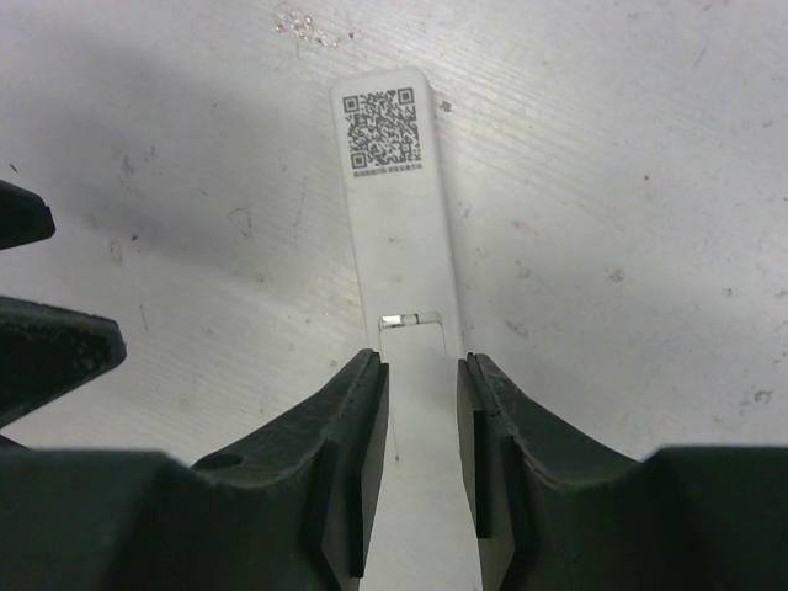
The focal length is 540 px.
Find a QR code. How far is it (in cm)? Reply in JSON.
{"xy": [379, 111], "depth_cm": 18.8}
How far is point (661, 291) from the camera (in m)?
0.21
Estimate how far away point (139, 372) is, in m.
0.24
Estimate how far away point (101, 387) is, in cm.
24.1
